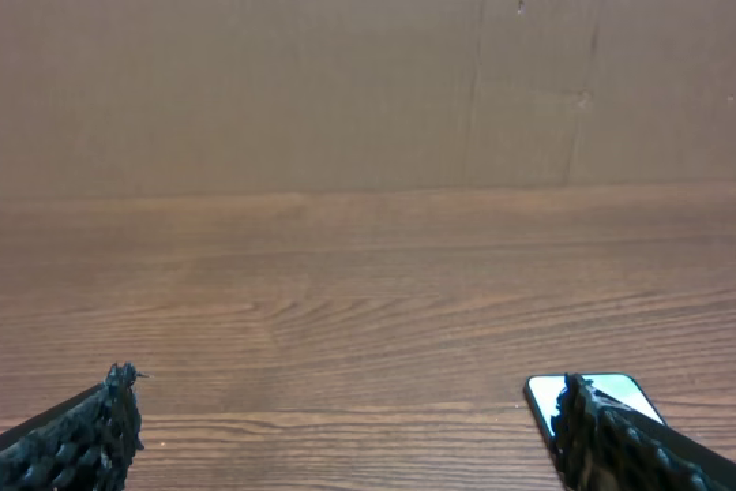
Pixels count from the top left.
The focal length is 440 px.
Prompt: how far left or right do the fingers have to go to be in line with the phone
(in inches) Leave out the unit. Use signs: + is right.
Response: 5.3

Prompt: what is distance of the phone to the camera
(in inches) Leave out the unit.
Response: 12.1

